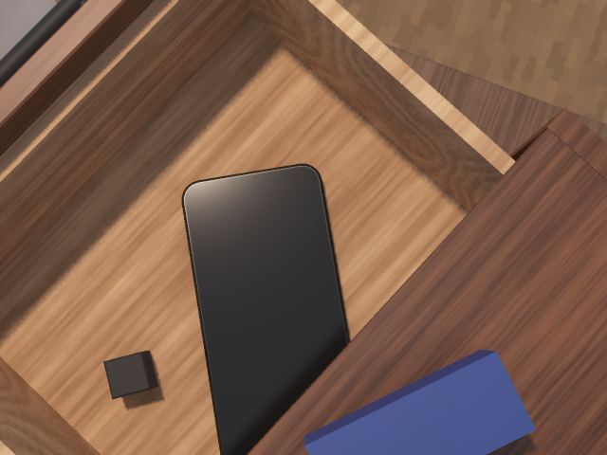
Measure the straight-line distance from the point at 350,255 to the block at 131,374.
13.0 cm
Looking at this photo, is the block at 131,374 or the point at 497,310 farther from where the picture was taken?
The block at 131,374
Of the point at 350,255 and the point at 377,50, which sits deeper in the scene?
The point at 350,255
